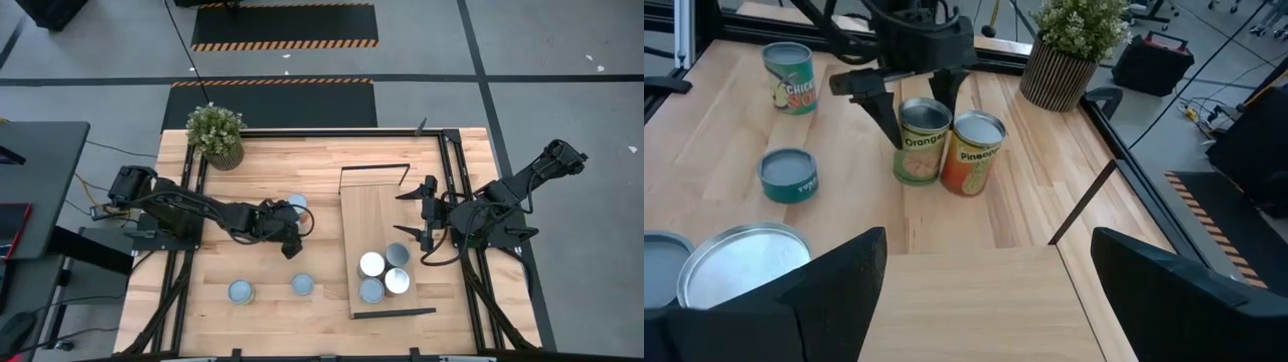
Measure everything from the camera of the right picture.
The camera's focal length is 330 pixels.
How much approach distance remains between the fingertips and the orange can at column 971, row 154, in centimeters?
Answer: about 30.0 cm
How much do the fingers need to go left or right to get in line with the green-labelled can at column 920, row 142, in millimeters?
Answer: left: 64 mm
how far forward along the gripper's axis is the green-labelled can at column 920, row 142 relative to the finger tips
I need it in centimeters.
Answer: about 30.6 cm
